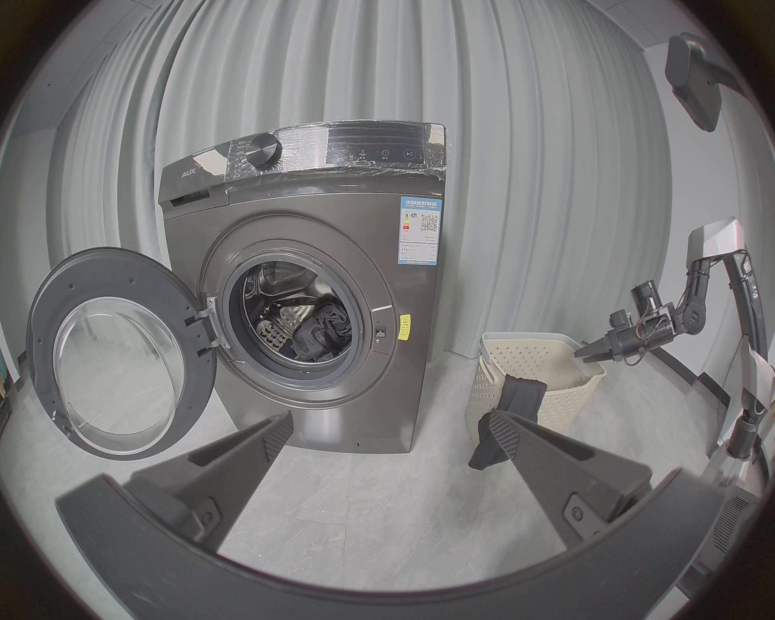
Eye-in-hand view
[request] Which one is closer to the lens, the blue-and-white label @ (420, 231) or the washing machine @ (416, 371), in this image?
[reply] Should be the blue-and-white label.
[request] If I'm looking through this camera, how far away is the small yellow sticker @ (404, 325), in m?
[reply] Depth: 0.398 m.
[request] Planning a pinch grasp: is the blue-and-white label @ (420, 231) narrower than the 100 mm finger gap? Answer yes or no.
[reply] yes
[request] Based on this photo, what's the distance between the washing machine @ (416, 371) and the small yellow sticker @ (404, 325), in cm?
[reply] That's roughly 12.0 cm.
